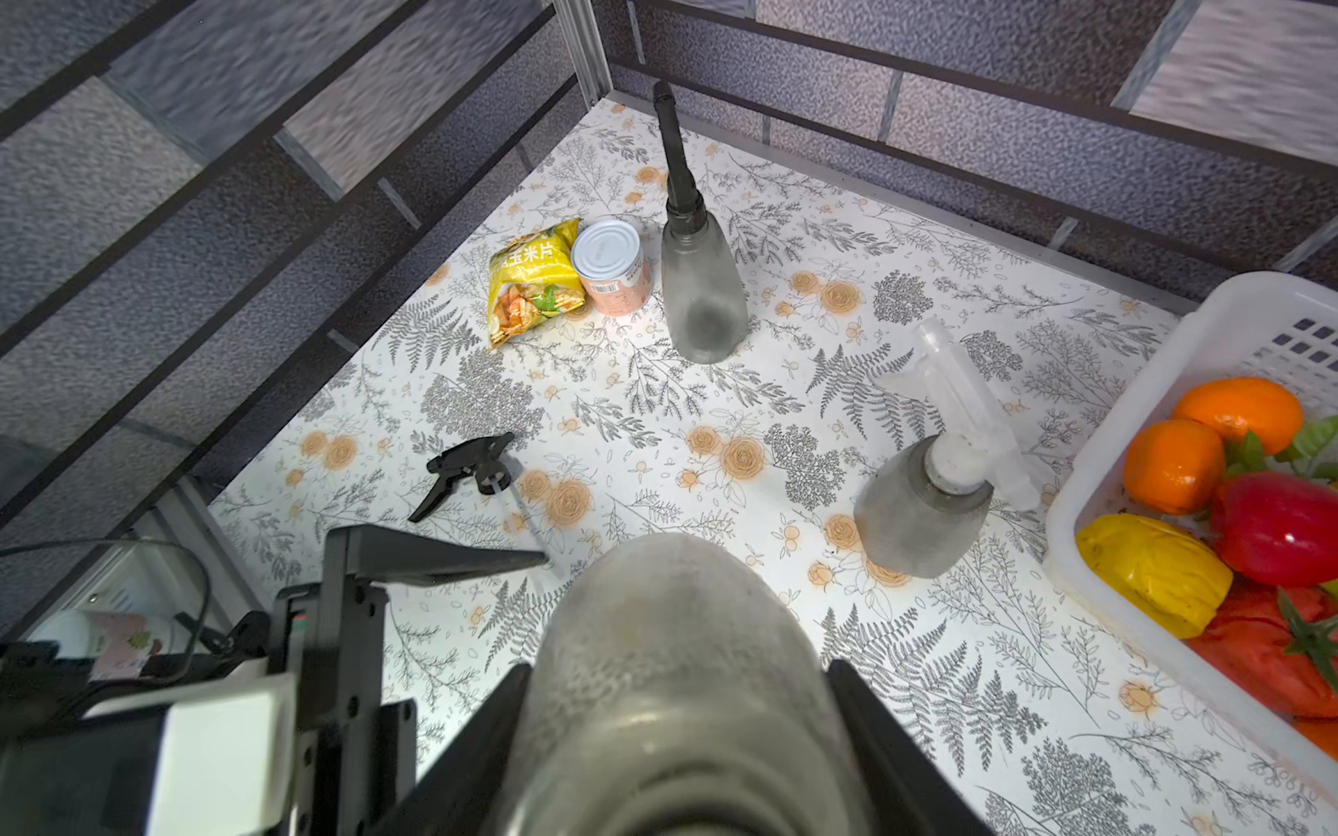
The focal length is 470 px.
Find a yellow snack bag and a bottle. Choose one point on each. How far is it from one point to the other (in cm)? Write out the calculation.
Yellow snack bag: pixel (536, 288), depth ≈ 51.3 cm
Bottle: pixel (703, 285), depth ≈ 40.5 cm
Gap in the image plane ≈ 17.8 cm
Depth gap = 51.3 - 40.5 = 10.8 cm
Distance = √(gap in the image plane² + depth gap²) = √(17.8² + 10.8²) = 20.8 cm
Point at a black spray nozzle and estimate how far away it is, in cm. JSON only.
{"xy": [685, 204], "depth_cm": 35.3}
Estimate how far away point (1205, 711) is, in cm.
31.7
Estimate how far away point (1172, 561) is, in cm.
29.1
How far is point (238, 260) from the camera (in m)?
0.49
